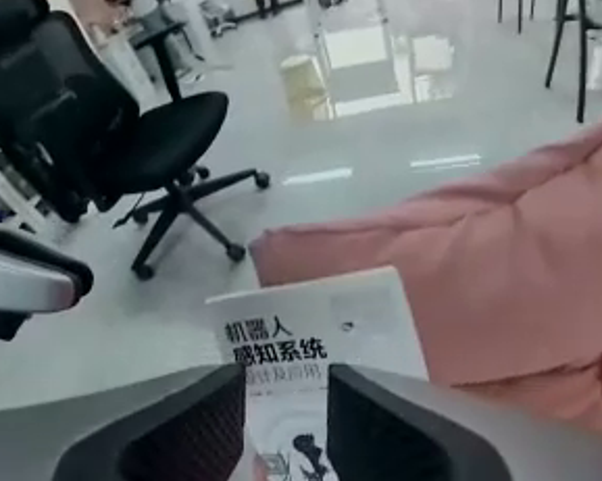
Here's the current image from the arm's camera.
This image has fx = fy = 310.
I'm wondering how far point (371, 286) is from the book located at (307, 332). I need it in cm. 7.2cm
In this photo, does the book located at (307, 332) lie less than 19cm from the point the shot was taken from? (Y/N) N
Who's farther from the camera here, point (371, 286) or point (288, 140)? point (288, 140)
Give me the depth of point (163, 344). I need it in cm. 93.9cm
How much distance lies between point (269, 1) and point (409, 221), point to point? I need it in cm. 537.8cm
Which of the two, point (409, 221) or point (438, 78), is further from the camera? point (438, 78)
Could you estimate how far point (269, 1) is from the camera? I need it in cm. 412.4cm
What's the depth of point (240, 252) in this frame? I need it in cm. 105.7cm
